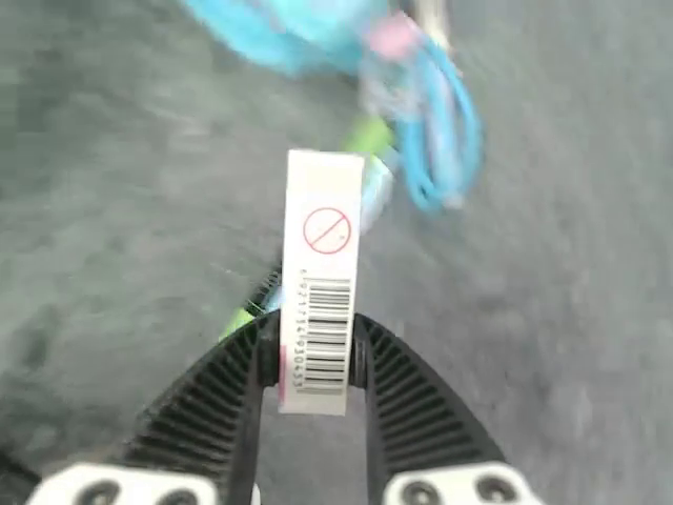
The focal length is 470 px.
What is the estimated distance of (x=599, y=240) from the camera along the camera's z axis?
276 mm

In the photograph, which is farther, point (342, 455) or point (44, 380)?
point (342, 455)

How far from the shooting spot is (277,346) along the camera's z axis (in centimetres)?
12.0

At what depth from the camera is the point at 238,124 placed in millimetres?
233

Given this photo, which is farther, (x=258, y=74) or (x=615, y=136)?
(x=615, y=136)

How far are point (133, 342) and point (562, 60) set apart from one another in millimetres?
274

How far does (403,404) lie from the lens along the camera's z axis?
0.318ft

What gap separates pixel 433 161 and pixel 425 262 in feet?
0.176

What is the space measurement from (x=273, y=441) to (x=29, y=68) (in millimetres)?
209

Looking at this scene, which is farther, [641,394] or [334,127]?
[641,394]

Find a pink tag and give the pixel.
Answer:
[395,37]

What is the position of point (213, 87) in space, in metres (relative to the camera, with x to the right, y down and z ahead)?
(-0.064, -0.080, 0.230)

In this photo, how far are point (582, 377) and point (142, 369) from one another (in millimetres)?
238

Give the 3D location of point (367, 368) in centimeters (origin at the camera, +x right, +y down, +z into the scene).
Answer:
(0.5, 2.7, 11.3)

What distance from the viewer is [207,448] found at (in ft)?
0.270

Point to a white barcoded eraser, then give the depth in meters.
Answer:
(317,284), 0.116 meters

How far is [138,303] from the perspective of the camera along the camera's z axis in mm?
225

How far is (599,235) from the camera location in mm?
276

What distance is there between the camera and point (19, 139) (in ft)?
0.701
